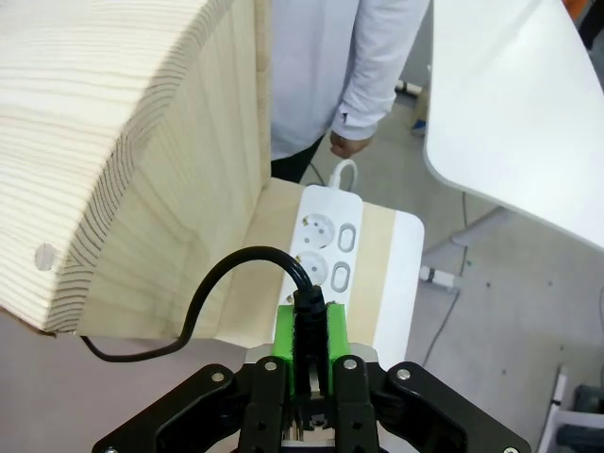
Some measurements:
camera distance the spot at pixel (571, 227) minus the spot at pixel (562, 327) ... -834 millimetres
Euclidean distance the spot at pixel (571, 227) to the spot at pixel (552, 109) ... 288 millimetres
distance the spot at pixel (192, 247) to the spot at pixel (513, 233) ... 1679 millimetres
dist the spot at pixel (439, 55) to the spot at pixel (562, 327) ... 1531 millimetres
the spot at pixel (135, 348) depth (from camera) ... 379 millimetres
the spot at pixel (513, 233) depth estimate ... 1462 millimetres
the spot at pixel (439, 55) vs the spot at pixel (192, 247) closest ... the spot at pixel (192, 247)
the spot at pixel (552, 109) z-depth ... 589 millimetres
